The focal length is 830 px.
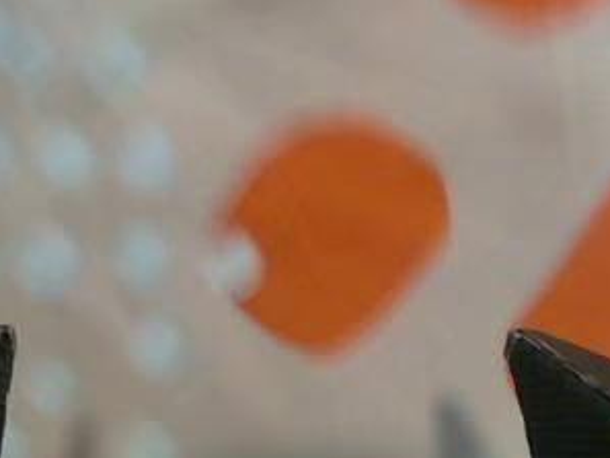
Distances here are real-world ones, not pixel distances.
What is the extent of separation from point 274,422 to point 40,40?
3.87 inches

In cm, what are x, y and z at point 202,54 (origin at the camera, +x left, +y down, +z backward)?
(2.3, -3.8, -18.0)

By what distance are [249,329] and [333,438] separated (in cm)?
2.9

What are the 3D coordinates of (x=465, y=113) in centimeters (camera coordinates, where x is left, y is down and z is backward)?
(-3.2, -2.4, -17.9)

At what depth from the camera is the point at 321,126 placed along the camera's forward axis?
17.8 centimetres

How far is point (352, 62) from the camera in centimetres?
17.9

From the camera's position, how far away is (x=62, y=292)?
0.180 meters

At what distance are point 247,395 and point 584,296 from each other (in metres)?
0.071

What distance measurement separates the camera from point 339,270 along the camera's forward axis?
177 millimetres

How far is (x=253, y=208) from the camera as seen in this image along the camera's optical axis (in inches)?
7.01

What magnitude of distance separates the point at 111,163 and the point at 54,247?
0.023m

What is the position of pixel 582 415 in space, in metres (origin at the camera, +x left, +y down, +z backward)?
(-0.030, 0.021, -0.096)

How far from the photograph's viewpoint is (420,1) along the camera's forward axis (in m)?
0.181

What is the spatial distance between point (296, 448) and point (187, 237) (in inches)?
1.99

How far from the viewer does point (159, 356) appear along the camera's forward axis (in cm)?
17.9

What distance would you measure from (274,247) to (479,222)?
42 millimetres

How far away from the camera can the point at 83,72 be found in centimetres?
18.1

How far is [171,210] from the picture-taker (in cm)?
18.0
